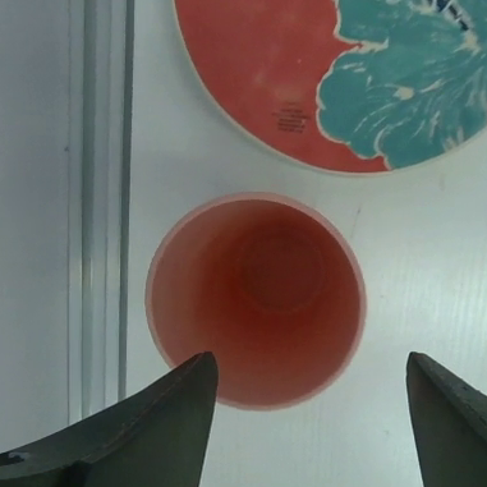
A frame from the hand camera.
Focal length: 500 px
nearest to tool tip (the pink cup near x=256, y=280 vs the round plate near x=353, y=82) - the pink cup
